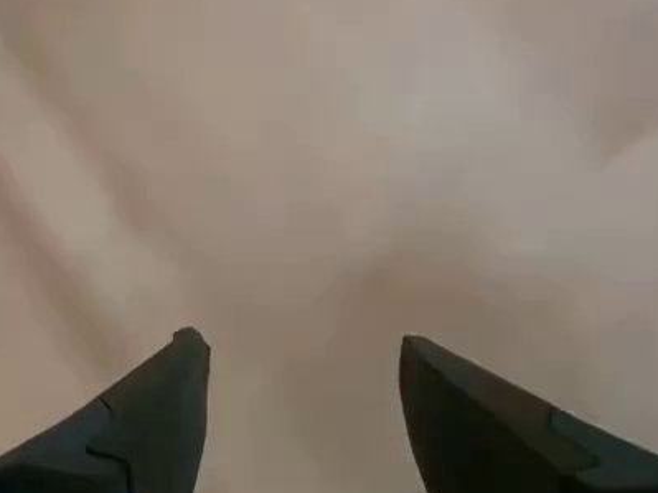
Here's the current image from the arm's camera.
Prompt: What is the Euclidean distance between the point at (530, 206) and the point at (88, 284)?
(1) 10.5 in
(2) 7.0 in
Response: 2

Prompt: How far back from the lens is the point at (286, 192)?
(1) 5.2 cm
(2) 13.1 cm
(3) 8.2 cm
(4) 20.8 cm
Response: 4

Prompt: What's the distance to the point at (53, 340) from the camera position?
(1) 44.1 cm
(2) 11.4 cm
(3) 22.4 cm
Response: 3

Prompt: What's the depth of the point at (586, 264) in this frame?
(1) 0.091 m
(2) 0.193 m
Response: 2

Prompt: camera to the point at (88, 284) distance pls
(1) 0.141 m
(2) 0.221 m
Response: 2

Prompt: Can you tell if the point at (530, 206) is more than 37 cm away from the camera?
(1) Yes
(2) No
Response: 2

